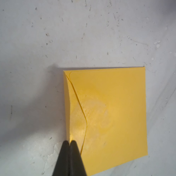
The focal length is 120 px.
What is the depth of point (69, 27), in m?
0.126
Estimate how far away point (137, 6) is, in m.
0.146
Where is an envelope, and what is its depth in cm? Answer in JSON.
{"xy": [115, 113], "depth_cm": 14.2}
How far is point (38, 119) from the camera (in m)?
0.124
